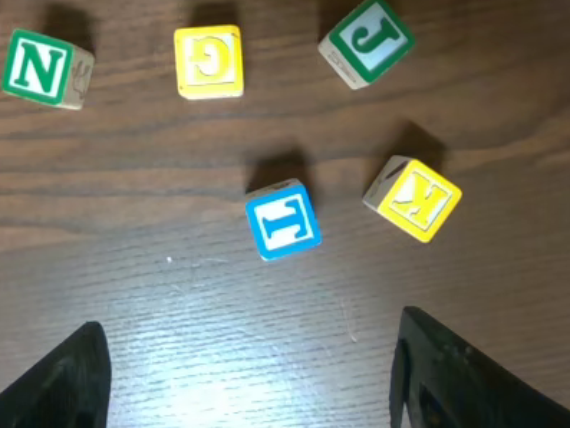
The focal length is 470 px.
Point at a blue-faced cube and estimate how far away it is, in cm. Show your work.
Location: (279, 208)
Edge pixels: (271, 187), (293, 253)
Apparent size = √((293 − 271)² + (253 − 187)²) = 70 px
Actual size ≈ 3.3 cm
Distance from the camera = focal length × actual size / apparent size = 470 × 3.3 / 70 = 22.2 cm
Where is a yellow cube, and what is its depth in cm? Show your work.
Location: (208, 45)
Edge pixels: (207, 28), (212, 98)
Apparent size = √((212 − 207)² + (98 − 28)²) = 70 px
Actual size ≈ 3.1 cm
Distance from the camera = focal length × actual size / apparent size = 470 × 3.1 / 70 = 20.8 cm
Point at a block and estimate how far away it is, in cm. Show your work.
Location: (368, 42)
Edge pixels: (345, 19), (388, 68)
Apparent size = √((388 − 345)² + (68 − 19)²) = 65 px
Actual size ≈ 2.9 cm
Distance from the camera = focal length × actual size / apparent size = 470 × 2.9 / 65 = 21.0 cm
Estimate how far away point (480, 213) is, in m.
0.250
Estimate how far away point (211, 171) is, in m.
0.249
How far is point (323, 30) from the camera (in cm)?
24.0
